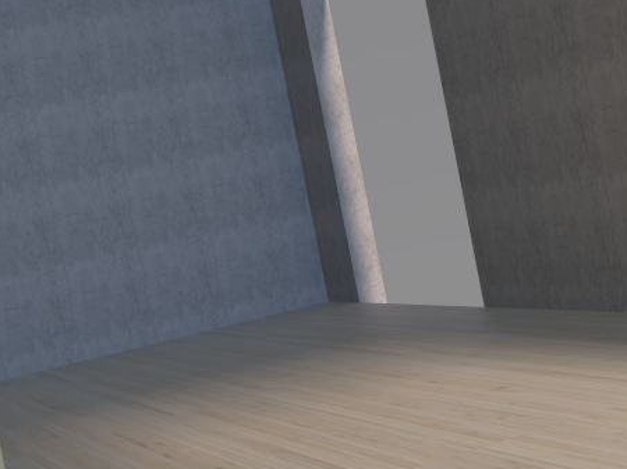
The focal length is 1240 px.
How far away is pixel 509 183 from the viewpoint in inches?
247

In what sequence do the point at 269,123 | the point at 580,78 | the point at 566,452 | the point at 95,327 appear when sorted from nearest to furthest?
the point at 566,452, the point at 580,78, the point at 95,327, the point at 269,123

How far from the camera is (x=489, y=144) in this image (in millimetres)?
6345

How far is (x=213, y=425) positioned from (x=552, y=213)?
83.1 inches

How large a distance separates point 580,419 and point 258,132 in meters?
4.71

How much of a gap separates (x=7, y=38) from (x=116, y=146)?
3.14 ft

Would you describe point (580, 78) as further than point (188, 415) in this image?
Yes

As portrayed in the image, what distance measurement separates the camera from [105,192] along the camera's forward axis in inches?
305

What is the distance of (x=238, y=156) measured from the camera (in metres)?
8.16

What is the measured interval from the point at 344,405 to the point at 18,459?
1.31 meters

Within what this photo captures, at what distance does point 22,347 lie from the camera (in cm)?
750

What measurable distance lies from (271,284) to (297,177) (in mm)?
747

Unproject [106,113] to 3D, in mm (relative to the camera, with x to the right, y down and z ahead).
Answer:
(-1315, -772, 7778)

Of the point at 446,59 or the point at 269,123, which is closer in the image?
the point at 446,59

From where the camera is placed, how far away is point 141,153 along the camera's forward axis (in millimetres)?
7871

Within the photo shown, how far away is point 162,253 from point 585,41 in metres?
3.35

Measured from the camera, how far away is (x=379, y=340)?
6203 mm

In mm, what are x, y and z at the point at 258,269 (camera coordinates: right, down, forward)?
(-367, 231, 8192)

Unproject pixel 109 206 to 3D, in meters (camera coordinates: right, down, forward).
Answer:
(-1.30, -0.18, 7.77)

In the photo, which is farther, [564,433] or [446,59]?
[446,59]

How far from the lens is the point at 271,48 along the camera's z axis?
8.28m

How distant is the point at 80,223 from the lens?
25.2 ft

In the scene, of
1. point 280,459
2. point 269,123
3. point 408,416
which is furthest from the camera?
point 269,123
